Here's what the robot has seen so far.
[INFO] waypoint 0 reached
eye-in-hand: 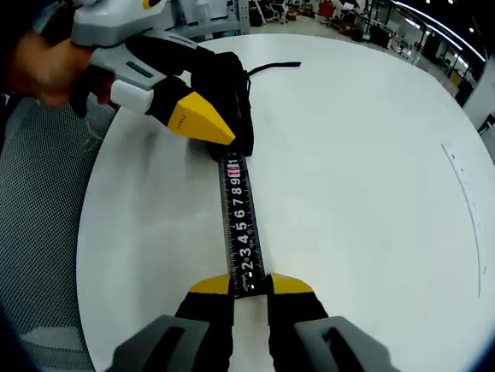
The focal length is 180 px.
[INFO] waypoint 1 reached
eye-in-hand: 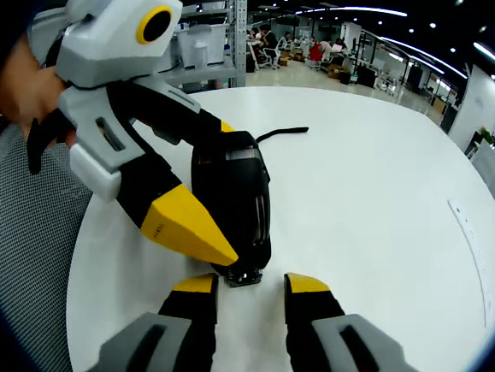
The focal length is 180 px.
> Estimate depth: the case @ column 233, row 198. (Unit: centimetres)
It's 9.2 cm away.
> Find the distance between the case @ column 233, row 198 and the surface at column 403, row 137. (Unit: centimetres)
That's roughly 44.9 cm.
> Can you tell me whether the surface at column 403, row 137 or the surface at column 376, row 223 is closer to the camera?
Looks like the surface at column 376, row 223.
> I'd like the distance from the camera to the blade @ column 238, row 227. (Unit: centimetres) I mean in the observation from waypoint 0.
Roughly 12.3 cm.
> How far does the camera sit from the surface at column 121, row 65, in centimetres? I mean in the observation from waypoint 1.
I'd say 7.8 cm.
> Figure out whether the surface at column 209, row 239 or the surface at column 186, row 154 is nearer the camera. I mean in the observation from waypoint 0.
The surface at column 209, row 239, by the look of it.
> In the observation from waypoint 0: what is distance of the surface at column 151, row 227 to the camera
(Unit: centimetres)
The surface at column 151, row 227 sits about 14.5 cm away.
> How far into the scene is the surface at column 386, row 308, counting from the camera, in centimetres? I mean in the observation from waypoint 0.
About 9.4 cm from the camera.
